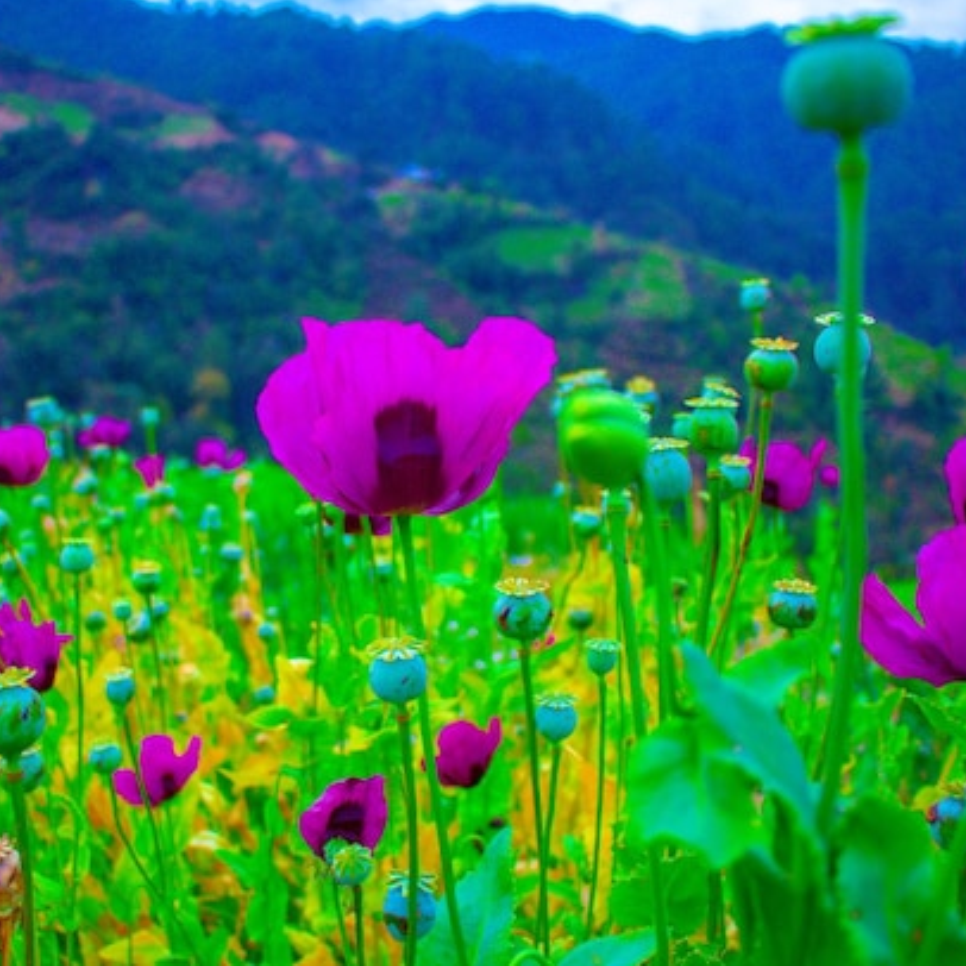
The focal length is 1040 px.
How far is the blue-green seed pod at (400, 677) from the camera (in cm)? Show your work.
Opposite edges: (397, 640), (397, 706)
Actual size ≈ 3.0 cm
Size in the image = 706 - 640 = 66 px
Distance = focal length · actual size / size in the image = 1040 · 3.0 / 66 = 47.3 cm
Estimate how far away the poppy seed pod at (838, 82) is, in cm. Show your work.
Opposite edges: (781, 77), (911, 76)
Actual size ≈ 2.9 cm
Size in the image = √((911 - 781)² + (77 - 76)²) = 130 px
Distance = focal length · actual size / size in the image = 1040 · 2.9 / 130 = 23.2 cm
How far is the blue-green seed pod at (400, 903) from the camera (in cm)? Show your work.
Opposite edges: (404, 875), (404, 939)
Actual size ≈ 3.6 cm
Size in the image = 939 - 875 = 64 px
Distance = focal length · actual size / size in the image = 1040 · 3.6 / 64 = 58.5 cm
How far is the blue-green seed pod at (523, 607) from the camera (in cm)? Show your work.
Opposite edges: (523, 578), (523, 645)
Actual size ≈ 3.5 cm
Size in the image = 645 - 578 = 67 px
Distance = focal length · actual size / size in the image = 1040 · 3.5 / 67 = 54.3 cm
